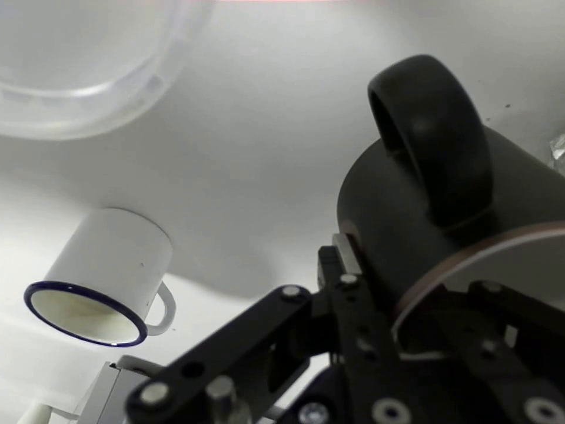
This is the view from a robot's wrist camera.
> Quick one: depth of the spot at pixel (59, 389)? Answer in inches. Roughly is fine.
About 28 in.
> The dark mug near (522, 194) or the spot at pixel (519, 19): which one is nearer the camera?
Should be the dark mug near (522, 194).
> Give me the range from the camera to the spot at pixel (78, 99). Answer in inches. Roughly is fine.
It's roughly 10 in from the lens.
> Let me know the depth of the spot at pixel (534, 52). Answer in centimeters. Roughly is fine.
Estimated at 20 cm.
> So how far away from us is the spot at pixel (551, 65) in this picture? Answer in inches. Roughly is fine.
Roughly 8 in from the viewpoint.
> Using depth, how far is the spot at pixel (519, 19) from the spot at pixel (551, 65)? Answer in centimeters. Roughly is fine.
They're about 3 cm apart.
